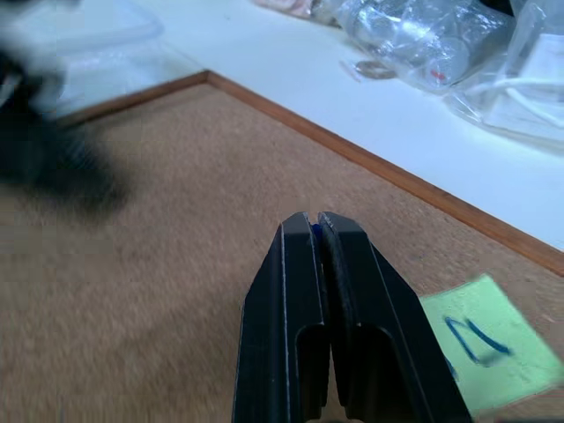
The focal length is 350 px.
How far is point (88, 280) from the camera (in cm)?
16.8
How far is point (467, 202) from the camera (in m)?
0.239
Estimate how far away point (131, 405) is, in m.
0.130
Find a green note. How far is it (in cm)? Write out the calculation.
Pixel: (502, 361)
Edge pixels: (469, 283), (520, 398)
Size in the image = √((520 - 469)² + (398 - 283)²) = 126 px
Real size ≈ 5.5 cm
Depth = focal length · real size / size in the image = 350 · 5.5 / 126 = 15.3 cm
